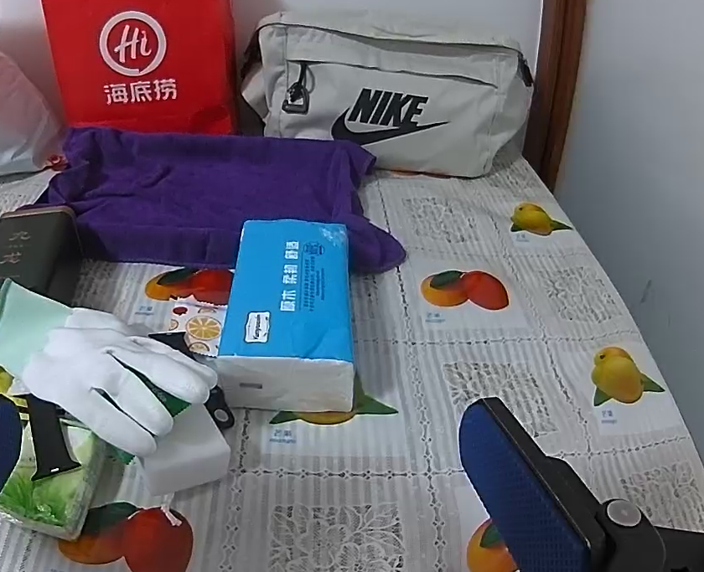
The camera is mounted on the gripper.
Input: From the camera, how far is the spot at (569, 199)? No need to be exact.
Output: Looks like 80 cm.
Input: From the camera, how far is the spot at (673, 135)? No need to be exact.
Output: Looks like 54 cm.
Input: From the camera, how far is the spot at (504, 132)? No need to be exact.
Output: Looks like 64 cm.
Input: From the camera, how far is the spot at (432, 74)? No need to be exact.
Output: Looks like 59 cm.
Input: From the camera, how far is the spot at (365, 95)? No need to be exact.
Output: Looks like 58 cm.
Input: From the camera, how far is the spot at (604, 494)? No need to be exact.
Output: Looks like 31 cm.
